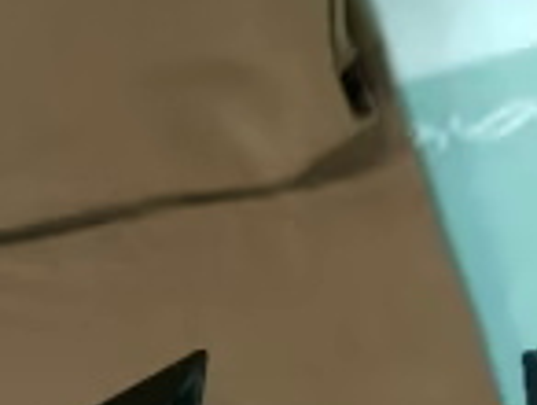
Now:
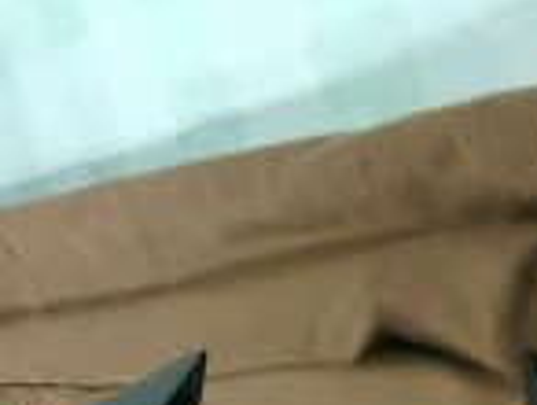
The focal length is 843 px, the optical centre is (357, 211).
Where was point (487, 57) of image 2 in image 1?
out of view
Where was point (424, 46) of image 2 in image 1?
out of view
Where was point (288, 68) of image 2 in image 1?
out of view
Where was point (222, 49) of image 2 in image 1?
out of view
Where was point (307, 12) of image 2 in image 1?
out of view
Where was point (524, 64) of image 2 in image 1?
out of view
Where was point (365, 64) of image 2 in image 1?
out of view
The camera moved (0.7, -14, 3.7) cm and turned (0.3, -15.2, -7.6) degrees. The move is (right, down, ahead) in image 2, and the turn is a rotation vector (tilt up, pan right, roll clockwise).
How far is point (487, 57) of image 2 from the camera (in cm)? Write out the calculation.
Same point in image 1: out of view, so can't triangulate
Depth ≈ 20.2 cm
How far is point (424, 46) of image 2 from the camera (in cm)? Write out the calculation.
Same point in image 1: out of view, so can't triangulate
Depth ≈ 21.5 cm
